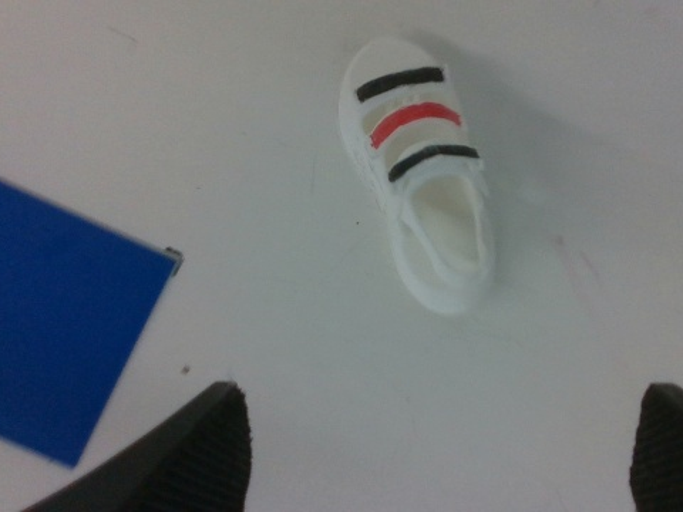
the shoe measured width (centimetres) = 5.1
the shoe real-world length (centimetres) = 14.1
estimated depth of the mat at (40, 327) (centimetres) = 29.6
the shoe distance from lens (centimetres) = 28.0
